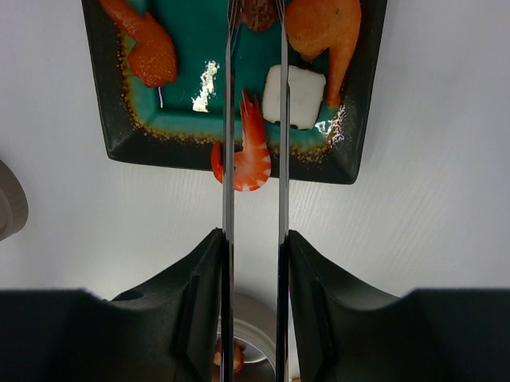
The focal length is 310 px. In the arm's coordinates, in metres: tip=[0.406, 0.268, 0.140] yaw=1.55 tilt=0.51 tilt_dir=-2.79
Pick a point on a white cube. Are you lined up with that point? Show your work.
White cube: at (293, 96)
Going straight down, the gripper lands at: (283, 168)
Offset right in the picture ≈ 0.008 m
Offset up in the picture ≈ 0.055 m
Picture right, in the arm's axes = (cos(yaw), sin(yaw)) = (cos(1.55), sin(1.55)) = (0.021, 1.000)
Picture up, in the arm's axes = (-sin(yaw), cos(yaw)) = (-1.000, 0.021)
Move = offset right · picture right + offset up · picture up = 0.008 · (0.021, 1.000) + 0.055 · (-1.000, 0.021) = (-0.055, 0.009) m
New position = tip + move = (0.406, 0.268) + (-0.055, 0.009) = (0.351, 0.277) m
Length of the move = √((-0.055)² + 0.009²) = 0.056 m
Lined up (within 0.02 m)? 0.056 ≥ 0.02, so no
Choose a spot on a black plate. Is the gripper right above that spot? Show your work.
Black plate: at (351, 159)
Going straight down, the gripper lands at: (283, 168)
Offset right in the picture ≈ 0.050 m
Offset up in the picture ≈ 0.009 m
Picture right, in the arm's axes = (cos(yaw), sin(yaw)) = (cos(1.55), sin(1.55)) = (0.021, 1.000)
Picture up, in the arm's axes = (-sin(yaw), cos(yaw)) = (-1.000, 0.021)
Move = offset right · picture right + offset up · picture up = 0.050 · (0.021, 1.000) + 0.009 · (-1.000, 0.021) = (-0.008, 0.050) m
New position = tip + move = (0.406, 0.268) + (-0.008, 0.050) = (0.398, 0.318) m
Length of the move = √((-0.008)² + 0.050²) = 0.051 m
Lined up (within 0.02 m)? 0.051 ≥ 0.02, so no
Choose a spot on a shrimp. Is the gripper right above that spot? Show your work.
Shrimp: at (250, 163)
Going straight down, the gripper lands at: (283, 168)
Offset right in the picture ≈ -0.023 m
Offset up in the picture ≈ 0.006 m
Picture right, in the arm's axes = (cos(yaw), sin(yaw)) = (cos(1.55), sin(1.55)) = (0.021, 1.000)
Picture up, in the arm's axes = (-sin(yaw), cos(yaw)) = (-1.000, 0.021)
Move = offset right · picture right + offset up · picture up = -0.023 · (0.021, 1.000) + 0.006 · (-1.000, 0.021) = (-0.006, -0.023) m
New position = tip + move = (0.406, 0.268) + (-0.006, -0.023) = (0.400, 0.245) m
Length of the move = √((-0.006)² + (-0.023)²) = 0.024 m
Lined up (within 0.02 m)? 0.024 ≥ 0.02, so no
